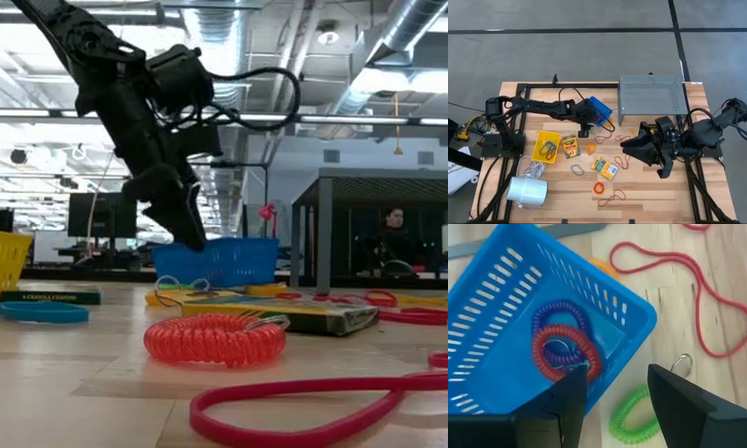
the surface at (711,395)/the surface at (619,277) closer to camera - The surface at (711,395)
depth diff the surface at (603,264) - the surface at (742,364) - 0.038m
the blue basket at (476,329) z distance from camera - 0.160m
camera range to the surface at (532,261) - 0.161m
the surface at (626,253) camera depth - 0.179m
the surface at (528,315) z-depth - 0.182m
